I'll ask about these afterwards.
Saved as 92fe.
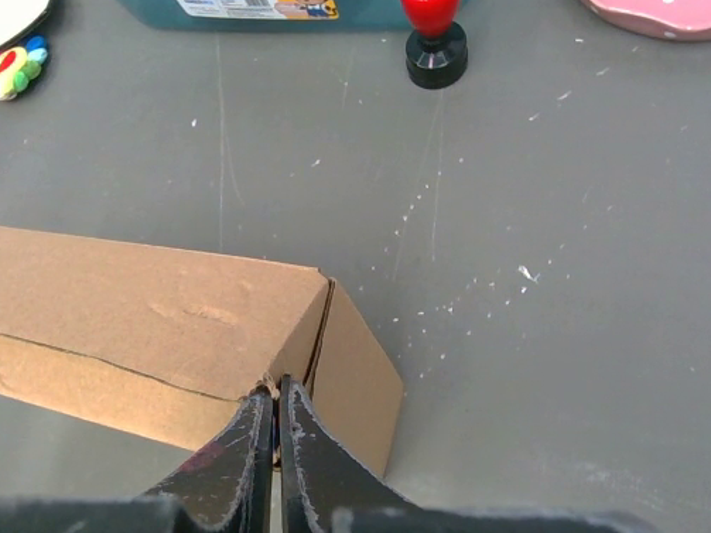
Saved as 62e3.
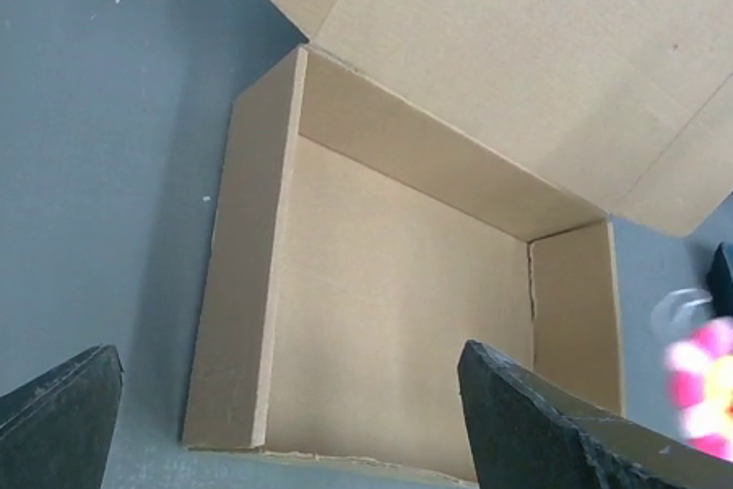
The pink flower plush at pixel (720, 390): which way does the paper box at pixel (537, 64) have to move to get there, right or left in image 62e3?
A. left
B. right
B.
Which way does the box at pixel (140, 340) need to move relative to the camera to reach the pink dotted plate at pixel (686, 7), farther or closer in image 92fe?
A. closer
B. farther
B.
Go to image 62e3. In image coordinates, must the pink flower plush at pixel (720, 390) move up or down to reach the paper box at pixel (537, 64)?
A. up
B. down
A.
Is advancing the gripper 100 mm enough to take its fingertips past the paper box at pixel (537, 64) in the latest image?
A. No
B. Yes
A.
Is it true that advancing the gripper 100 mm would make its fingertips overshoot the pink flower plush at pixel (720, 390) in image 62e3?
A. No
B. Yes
B.
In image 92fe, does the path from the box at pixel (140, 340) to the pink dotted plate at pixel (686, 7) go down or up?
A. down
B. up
B.
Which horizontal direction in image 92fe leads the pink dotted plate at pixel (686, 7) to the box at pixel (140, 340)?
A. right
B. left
B.
